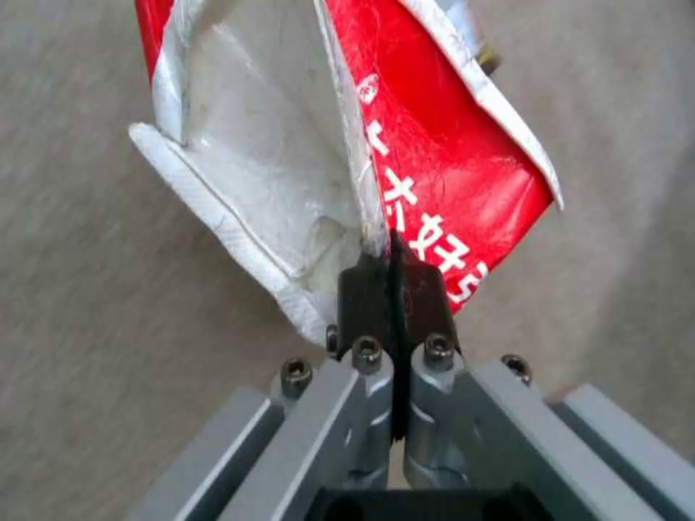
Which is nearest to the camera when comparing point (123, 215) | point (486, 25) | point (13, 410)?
point (13, 410)

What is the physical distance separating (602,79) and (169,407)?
1.725 feet

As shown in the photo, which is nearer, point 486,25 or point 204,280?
point 204,280

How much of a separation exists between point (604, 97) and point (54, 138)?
20.40 inches

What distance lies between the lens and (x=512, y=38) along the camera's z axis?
0.35 metres

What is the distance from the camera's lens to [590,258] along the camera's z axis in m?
0.31

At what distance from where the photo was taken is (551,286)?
0.887 ft

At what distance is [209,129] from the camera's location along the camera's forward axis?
14.0 cm

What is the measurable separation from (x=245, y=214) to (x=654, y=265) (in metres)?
0.42

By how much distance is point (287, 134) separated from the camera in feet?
0.46

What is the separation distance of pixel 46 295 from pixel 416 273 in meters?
0.14

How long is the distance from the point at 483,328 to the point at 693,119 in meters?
0.59

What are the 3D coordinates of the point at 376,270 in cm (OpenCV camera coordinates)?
(1.0, 0.2, 12.2)

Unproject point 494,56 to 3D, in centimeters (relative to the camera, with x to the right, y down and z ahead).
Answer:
(13.2, -13.9, 31.6)

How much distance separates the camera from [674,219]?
0.41 metres

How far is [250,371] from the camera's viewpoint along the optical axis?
0.16 meters

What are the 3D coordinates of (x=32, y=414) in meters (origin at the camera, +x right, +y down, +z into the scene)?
(-0.110, 0.040, 0.122)

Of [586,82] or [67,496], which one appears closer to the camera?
[67,496]

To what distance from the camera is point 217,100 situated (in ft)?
0.46

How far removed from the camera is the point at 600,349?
27.9 cm

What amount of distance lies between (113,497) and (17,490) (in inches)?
1.08

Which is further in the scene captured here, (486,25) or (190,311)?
(486,25)

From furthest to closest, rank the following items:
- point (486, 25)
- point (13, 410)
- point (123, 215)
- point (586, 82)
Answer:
point (586, 82) → point (486, 25) → point (123, 215) → point (13, 410)
